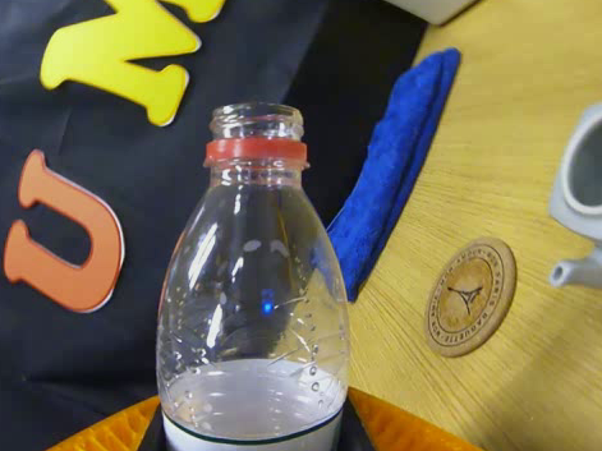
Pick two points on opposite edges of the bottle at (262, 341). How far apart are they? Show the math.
True size ≈ 5.1 cm
Edge pixels: (157, 341), (349, 341)
Apparent size = 349 - 157 = 192 px
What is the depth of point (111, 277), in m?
0.683
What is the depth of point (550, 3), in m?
0.260
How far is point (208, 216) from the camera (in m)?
0.101
